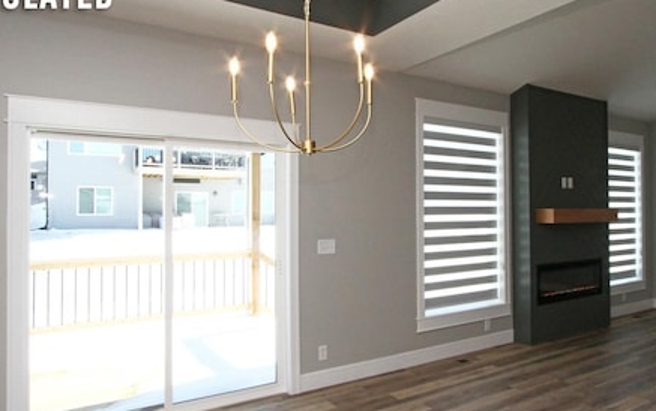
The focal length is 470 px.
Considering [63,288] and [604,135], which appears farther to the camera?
[604,135]

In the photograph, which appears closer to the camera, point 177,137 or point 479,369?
point 177,137

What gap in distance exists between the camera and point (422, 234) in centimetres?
464

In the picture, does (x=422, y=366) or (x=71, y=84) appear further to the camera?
(x=422, y=366)

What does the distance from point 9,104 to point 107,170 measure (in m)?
0.89

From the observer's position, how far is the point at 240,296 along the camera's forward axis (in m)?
5.28

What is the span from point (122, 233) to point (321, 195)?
1784 millimetres

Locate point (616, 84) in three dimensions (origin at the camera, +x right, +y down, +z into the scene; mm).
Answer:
(3429, -1435, 5389)

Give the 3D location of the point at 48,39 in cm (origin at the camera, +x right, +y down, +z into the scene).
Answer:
(-174, -103, 328)

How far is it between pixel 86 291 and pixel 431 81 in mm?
3977

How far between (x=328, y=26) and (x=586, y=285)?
4.47 meters

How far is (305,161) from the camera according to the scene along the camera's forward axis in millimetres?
4023

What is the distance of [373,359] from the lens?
4.24 meters

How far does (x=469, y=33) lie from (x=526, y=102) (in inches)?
79.3

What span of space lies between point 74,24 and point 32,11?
0.22m

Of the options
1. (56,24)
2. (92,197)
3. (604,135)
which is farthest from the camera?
(604,135)

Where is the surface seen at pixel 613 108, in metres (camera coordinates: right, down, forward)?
(3.91, -1.33, 6.19)

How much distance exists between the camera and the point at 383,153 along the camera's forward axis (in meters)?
4.44

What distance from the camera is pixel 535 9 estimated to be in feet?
10.0

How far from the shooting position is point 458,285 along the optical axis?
4.86 m

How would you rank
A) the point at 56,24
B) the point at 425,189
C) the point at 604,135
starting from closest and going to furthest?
the point at 56,24 < the point at 425,189 < the point at 604,135

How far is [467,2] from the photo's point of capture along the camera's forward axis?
3.00 metres

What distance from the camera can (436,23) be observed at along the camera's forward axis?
3.34 m
